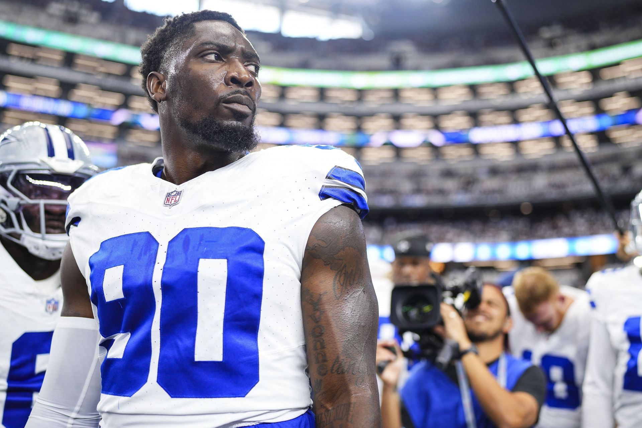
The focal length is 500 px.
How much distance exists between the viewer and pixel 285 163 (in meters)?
1.41

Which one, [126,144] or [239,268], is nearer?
[239,268]

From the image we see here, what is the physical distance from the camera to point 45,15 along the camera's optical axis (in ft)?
85.0

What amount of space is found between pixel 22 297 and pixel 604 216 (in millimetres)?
30224

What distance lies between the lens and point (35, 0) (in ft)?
87.1

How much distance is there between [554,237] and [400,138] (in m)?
11.0

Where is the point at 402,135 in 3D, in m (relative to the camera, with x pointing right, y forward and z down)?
(5.24, 32.16, -5.05)

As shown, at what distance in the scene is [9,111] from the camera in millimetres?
23234

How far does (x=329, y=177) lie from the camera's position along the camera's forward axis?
4.38ft

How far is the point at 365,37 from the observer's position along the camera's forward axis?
36656mm

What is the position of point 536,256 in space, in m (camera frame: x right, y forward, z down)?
(11.83, 27.28, 2.33)

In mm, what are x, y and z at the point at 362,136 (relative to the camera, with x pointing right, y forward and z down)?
(2667, 32156, -5010)

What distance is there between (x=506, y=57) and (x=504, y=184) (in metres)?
8.28

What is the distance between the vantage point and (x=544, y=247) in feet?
88.8

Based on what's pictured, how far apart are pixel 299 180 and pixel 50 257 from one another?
4.50 feet

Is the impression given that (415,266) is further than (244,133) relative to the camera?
Yes

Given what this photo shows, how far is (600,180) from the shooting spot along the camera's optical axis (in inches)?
1100

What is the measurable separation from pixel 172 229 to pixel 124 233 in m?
0.17

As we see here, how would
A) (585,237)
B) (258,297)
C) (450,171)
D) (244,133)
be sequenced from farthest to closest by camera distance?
(450,171) > (585,237) > (244,133) > (258,297)

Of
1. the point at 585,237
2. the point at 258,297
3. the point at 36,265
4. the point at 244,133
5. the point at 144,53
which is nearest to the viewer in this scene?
the point at 258,297

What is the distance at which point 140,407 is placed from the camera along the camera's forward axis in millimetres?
1193

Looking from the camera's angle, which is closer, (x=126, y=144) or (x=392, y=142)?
(x=126, y=144)

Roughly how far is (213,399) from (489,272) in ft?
97.2
